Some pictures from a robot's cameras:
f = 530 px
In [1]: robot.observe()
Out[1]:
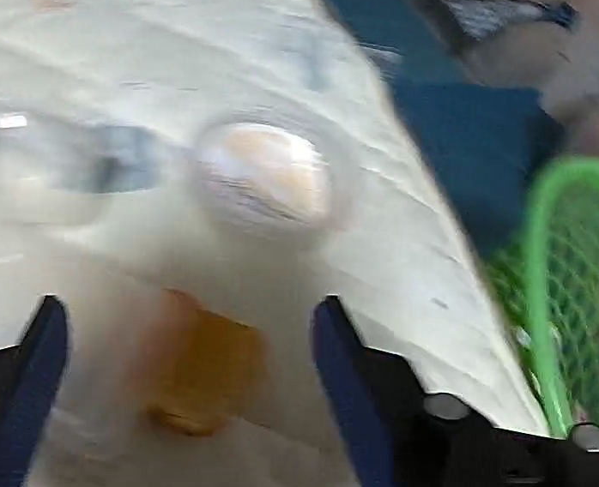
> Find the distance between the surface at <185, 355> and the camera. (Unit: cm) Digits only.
16.2
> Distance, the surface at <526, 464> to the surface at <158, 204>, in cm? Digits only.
17.4
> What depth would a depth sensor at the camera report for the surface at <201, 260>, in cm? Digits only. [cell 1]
20.7
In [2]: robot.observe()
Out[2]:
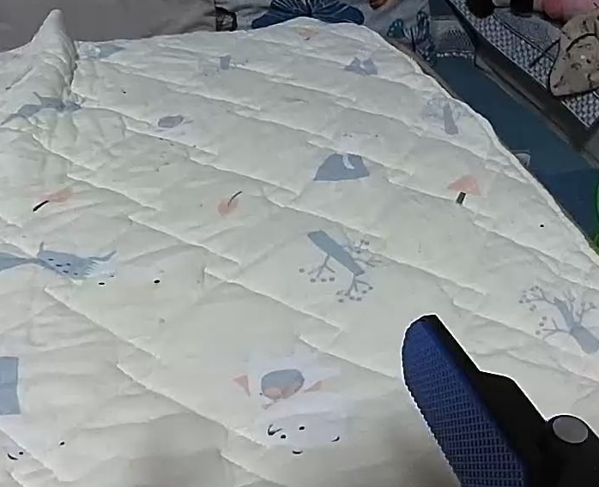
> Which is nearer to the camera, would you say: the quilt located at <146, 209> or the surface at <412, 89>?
quilt located at <146, 209>
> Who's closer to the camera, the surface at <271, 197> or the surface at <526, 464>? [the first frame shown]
surface at <526, 464>
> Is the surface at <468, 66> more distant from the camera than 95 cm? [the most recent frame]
yes
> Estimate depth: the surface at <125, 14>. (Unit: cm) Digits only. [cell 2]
103.2
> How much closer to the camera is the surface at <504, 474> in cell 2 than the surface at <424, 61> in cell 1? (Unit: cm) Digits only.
83.8
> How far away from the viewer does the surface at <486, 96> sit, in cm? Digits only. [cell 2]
123.4
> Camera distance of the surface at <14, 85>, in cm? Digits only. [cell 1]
21.2
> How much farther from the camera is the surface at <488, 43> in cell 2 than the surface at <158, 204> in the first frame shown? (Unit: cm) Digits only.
105.7
